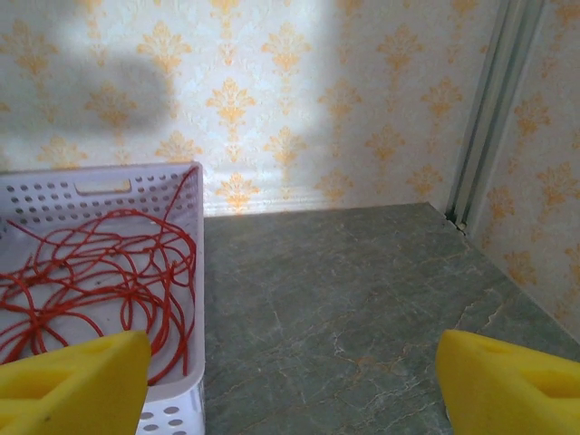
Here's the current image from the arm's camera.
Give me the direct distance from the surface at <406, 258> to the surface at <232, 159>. Roughly 261 mm.
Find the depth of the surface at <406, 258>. Roughly 435 mm.
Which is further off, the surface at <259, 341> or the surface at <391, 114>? The surface at <391, 114>.
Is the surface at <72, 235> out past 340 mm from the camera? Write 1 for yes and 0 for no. 1
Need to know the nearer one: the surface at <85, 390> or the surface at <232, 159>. The surface at <85, 390>.
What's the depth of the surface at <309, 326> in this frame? Roughly 340 mm.
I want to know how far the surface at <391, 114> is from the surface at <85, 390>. Roughly 484 mm.
